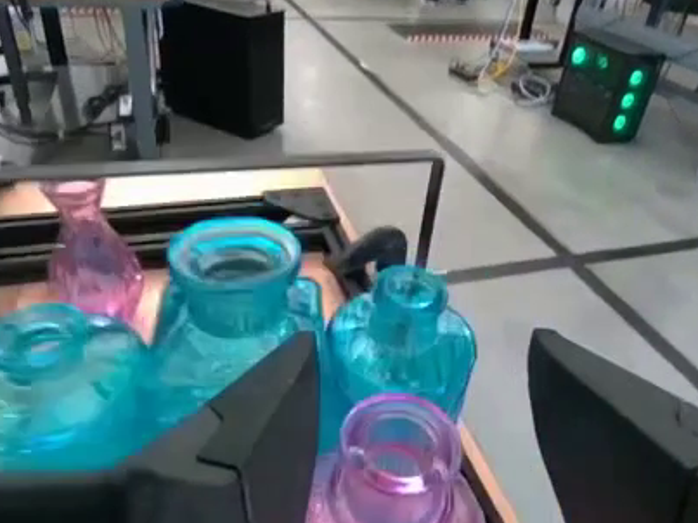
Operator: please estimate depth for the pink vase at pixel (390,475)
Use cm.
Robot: About 15.5 centimetres.
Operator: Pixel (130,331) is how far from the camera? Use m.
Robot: Maybe 0.219 metres.
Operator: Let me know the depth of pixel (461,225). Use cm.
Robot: 217.4 centimetres.
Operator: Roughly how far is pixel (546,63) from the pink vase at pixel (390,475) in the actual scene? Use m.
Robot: About 3.920 metres.
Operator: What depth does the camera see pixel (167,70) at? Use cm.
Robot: I'd say 277.1 centimetres.
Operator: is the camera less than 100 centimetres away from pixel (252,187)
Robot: yep
